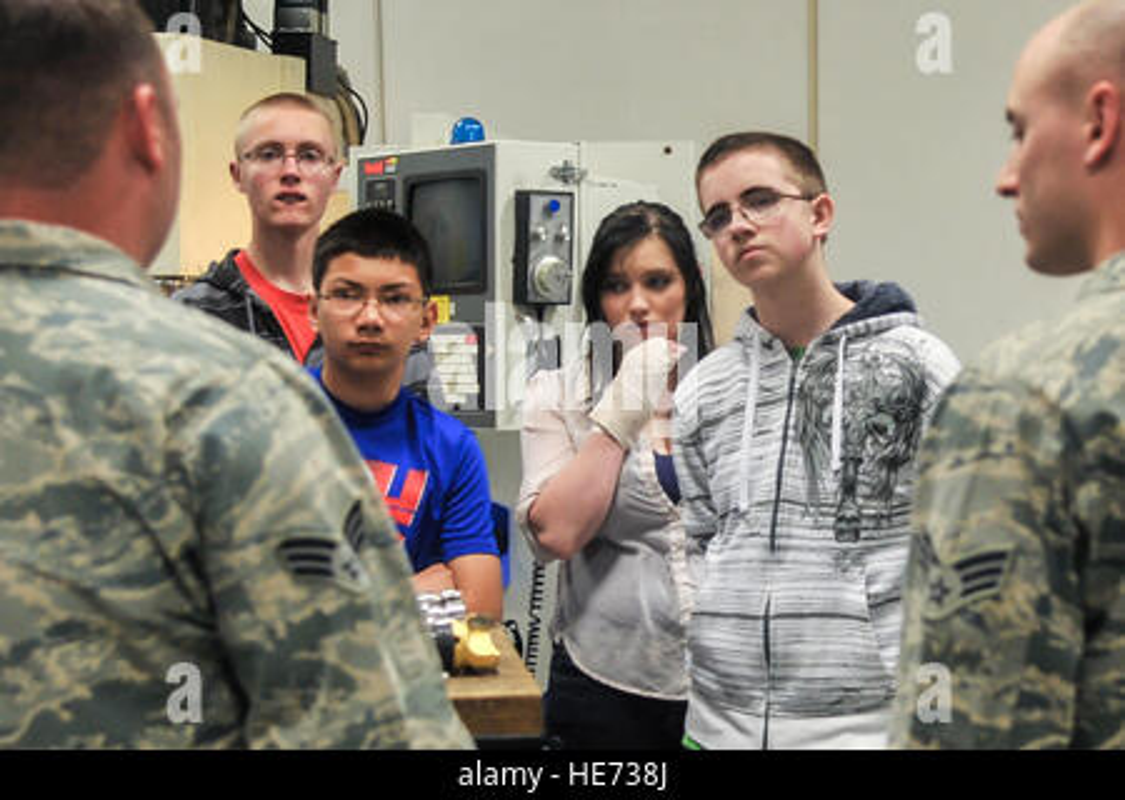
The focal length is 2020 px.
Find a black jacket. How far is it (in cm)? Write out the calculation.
Pixel: (266, 323)
Endpoints: (183, 288), (441, 391)
Apparent size = sqrt((441 - 183)**2 + (391 - 288)**2) = 278 px
Actual size ~ 51.3 cm
Distance = focal length * actual size / apparent size = 2020 * 51.3 / 278 = 372.8 cm
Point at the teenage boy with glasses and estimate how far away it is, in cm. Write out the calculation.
Pixel: (798, 468)
Endpoints: (788, 138), (798, 743)
Apparent size = sqrt((798 - 788)**2 + (743 - 138)**2) = 605 px
Actual size ~ 91.6 cm
Distance = focal length * actual size / apparent size = 2020 * 91.6 / 605 = 305.8 cm
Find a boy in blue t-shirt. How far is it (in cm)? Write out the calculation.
Pixel: (391, 413)
Endpoints: (346, 218), (471, 608)
Apparent size = sqrt((471 - 346)**2 + (608 - 218)**2) = 410 px
Actual size ~ 68.0 cm
Distance = focal length * actual size / apparent size = 2020 * 68.0 / 410 = 335.0 cm
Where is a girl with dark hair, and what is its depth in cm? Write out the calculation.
Pixel: (618, 488)
Endpoints: (603, 743), (633, 203)
Apparent size = sqrt((633 - 603)**2 + (743 - 203)**2) = 541 px
Actual size ~ 92.1 cm
Distance = focal length * actual size / apparent size = 2020 * 92.1 / 541 = 343.9 cm
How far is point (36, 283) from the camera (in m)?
2.10
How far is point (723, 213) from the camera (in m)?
3.18
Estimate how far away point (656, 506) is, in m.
3.43
